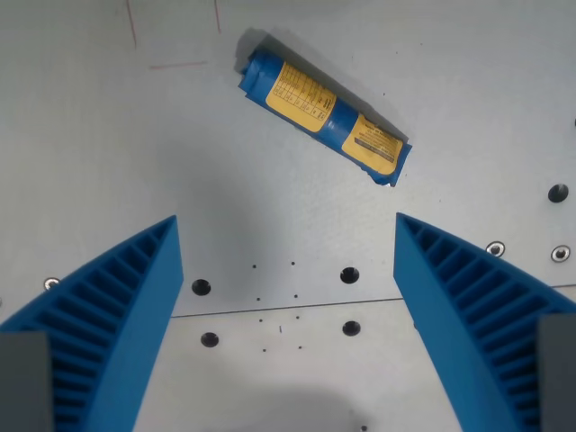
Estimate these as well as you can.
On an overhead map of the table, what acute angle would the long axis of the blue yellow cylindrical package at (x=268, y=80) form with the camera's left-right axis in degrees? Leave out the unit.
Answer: 33
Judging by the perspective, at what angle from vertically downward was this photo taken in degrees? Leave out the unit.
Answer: 23
